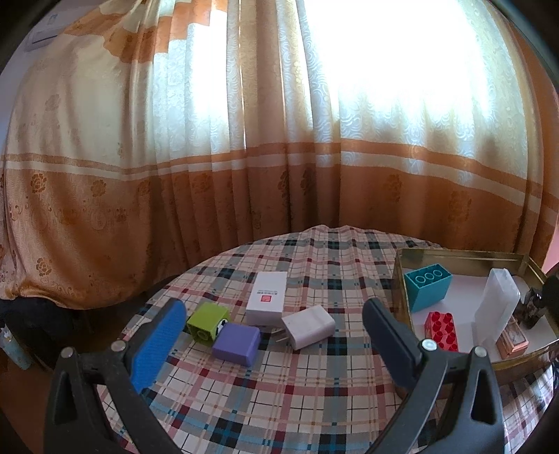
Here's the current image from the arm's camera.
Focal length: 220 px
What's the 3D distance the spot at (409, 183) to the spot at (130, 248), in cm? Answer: 117.8 centimeters
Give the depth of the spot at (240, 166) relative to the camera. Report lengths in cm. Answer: 66.5 centimeters
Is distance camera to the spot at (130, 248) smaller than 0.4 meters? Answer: no
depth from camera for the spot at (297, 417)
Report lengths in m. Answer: 0.128 meters
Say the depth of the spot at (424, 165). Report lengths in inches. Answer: 14.5 inches
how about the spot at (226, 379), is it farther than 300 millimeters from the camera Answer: no
